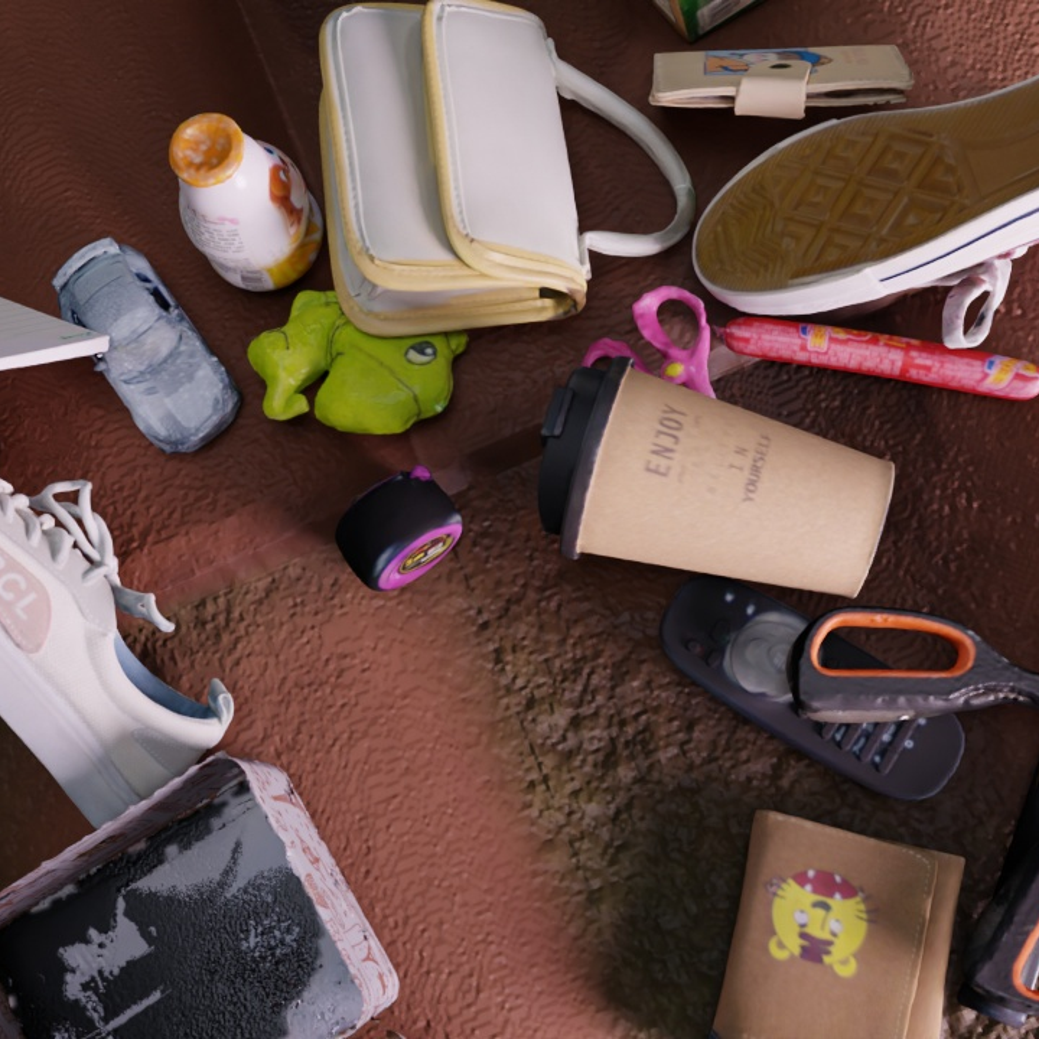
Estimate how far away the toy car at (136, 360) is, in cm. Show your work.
Opposite edges: (77, 251), (212, 440)
True size across the view ≈ 11.8 cm
Apparent size = √((212 − 77)² + (440 − 251)²) = 232 px
Focal length ≈ 1320 px
Depth = focal length × true size ÷ apparent size = 1320 × 11.8 ÷ 232 = 67.1 cm
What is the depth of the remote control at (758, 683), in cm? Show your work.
Opposite edges: (671, 601), (951, 778)
True size across the view ≈ 14.5 cm
Apparent size = √((951 − 671)² + (778 − 601)²) = 331 px
Depth = focal length × true size ÷ apparent size = 1320 × 14.5 ÷ 331 = 57.8 cm
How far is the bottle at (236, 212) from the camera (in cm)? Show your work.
Opposite edges: (196, 114), (288, 286)
True size across the view ≈ 9.4 cm
Apparent size = √((288 − 196)² + (286 − 114)²) = 195 px
Depth = focal length × true size ÷ apparent size = 1320 × 9.4 ÷ 195 = 63.6 cm
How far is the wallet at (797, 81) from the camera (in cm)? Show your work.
Opposite edges: (650, 88), (913, 80)
True size across the view ≈ 12.3 cm
Apparent size = √((913 − 650)² + (88 − 80)²) = 263 px
Depth = focal length × true size ÷ apparent size = 1320 × 12.3 ÷ 263 = 61.7 cm
